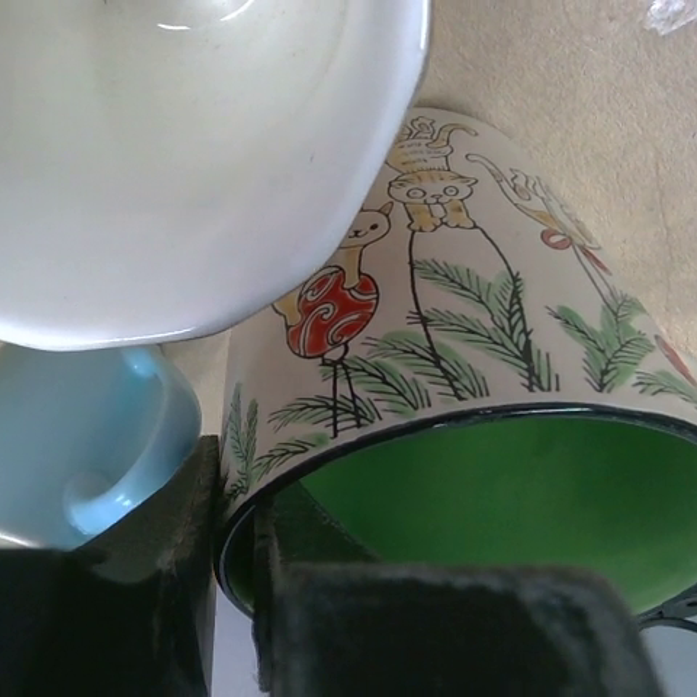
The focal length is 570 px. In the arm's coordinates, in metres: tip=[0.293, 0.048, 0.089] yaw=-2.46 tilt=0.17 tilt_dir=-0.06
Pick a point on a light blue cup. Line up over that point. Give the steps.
Light blue cup: at (37, 452)
Going straight down, the gripper lands at: (277, 280)
Offset right in the image ≈ -0.059 m
Offset up in the image ≈ -0.010 m
Image right, in the arm's axes = (cos(yaw), sin(yaw)) = (cos(-2.46), sin(-2.46)) = (-0.777, -0.630)
Image up, in the arm's axes = (-sin(yaw), cos(yaw)) = (0.630, -0.777)
Move = offset right · image right + offset up · image up = -0.059 · (-0.777, -0.630) + (-0.010) · (0.630, -0.777) = (0.040, 0.045) m
Target = tip + move = (0.293, 0.048) + (0.040, 0.045) = (0.333, 0.093) m
Distance to move = √(0.040² + 0.045²) = 0.060 m
Lined up before the move (within 0.02 m)? 0.060 ≥ 0.02, so no
